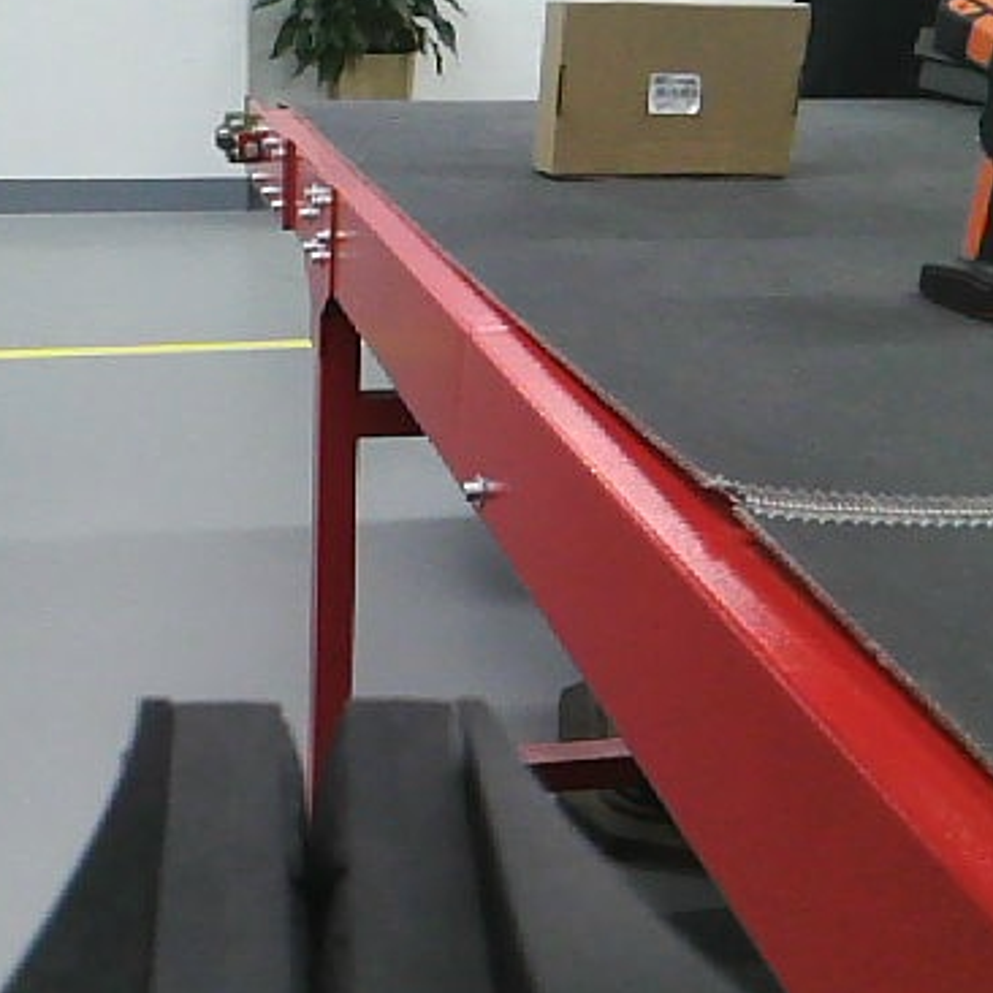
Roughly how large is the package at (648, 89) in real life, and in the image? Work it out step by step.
Real size ≈ 22.1 cm
Endpoints: (541, 89), (796, 89)
Size in pixels = 796 - 541 = 255 px
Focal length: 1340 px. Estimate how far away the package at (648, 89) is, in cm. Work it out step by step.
Depth = focal length * real size / size in pixels = 1340 * 22.1 / 255 = 116.1 cm
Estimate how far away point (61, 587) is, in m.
2.028
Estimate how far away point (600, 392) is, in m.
0.665
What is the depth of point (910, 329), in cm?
79.3
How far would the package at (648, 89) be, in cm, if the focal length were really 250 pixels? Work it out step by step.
Depth = focal length * real size / size in pixels = 250 * 22.1 / 255 = 21.7 cm
